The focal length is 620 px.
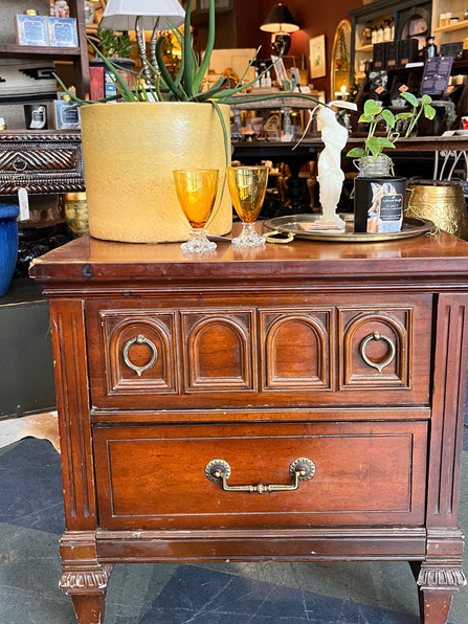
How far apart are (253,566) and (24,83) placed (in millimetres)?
2187

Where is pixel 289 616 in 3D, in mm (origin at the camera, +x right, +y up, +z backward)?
(105, -566, -1191)

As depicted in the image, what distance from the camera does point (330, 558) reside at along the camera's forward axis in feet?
3.56

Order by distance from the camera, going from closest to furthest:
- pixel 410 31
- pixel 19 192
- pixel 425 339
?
pixel 425 339 < pixel 19 192 < pixel 410 31

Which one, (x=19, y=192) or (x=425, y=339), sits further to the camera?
(x=19, y=192)

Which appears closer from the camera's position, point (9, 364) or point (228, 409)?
point (228, 409)

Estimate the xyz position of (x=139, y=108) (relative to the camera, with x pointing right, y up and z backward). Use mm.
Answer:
(-167, 362, -1092)

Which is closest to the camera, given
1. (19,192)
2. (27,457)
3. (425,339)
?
(425,339)

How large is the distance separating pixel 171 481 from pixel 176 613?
311mm

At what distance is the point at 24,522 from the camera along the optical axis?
1521 millimetres

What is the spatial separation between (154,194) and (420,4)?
5.56 m

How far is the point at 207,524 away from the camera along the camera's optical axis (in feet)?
3.59

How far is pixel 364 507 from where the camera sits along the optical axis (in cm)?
108

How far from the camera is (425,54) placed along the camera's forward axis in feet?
17.6

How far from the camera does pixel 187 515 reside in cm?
109

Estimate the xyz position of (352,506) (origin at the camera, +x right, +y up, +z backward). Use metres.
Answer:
(0.20, -0.33, -1.08)

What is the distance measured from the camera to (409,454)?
1.05 meters

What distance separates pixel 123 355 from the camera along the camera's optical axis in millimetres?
1020

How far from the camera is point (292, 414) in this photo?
1.03 meters

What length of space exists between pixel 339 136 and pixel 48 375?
137cm

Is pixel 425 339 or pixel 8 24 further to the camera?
pixel 8 24

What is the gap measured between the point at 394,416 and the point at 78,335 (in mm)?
531

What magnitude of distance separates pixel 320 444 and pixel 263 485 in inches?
4.7
